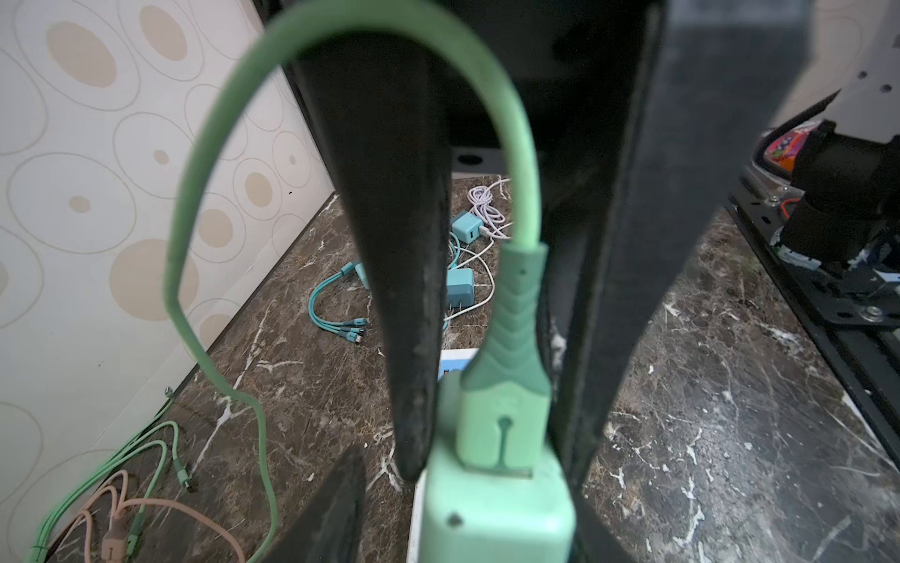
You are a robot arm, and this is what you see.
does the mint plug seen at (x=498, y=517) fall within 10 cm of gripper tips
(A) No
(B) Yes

B

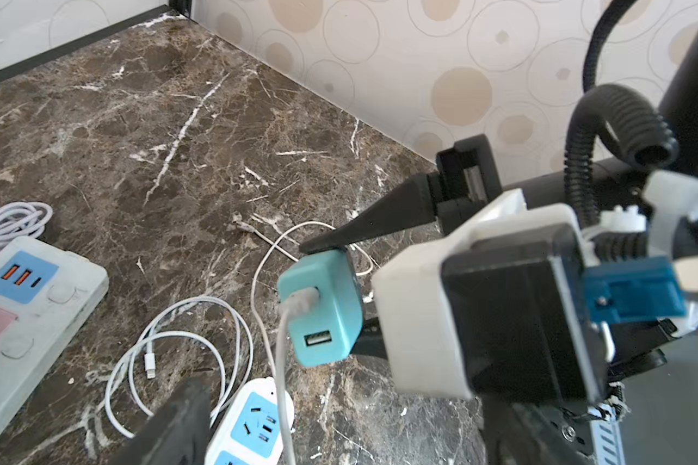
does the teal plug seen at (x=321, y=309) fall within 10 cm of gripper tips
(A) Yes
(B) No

A

